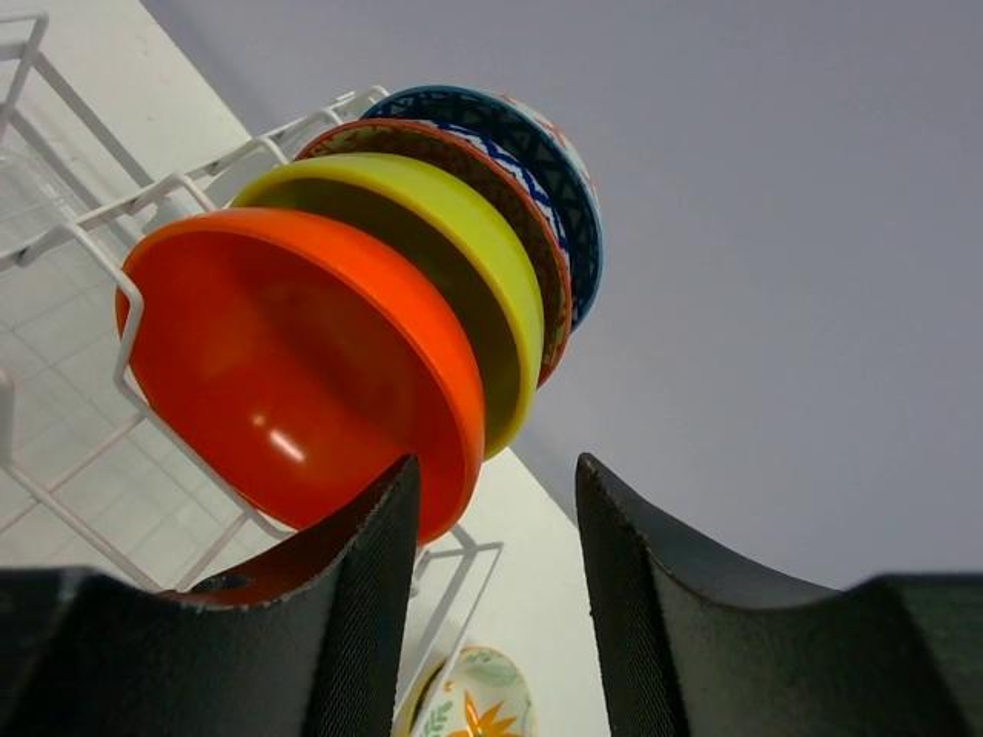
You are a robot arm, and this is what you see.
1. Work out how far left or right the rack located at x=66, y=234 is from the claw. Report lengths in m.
Seen from the wrist camera, the rack is offset from the fingertips by 0.11 m left.
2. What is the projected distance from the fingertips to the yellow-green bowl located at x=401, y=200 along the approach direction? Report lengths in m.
In the pointing direction, the distance still to close between the jaws and the yellow-green bowl located at x=401, y=200 is 0.05 m.
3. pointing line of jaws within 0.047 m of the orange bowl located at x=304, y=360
No
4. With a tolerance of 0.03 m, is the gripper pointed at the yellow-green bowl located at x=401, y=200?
No
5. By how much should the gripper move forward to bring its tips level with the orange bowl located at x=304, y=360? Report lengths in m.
Depth-wise, along the approach, the orange bowl located at x=304, y=360 lies in front of the fingers by 0.06 m.
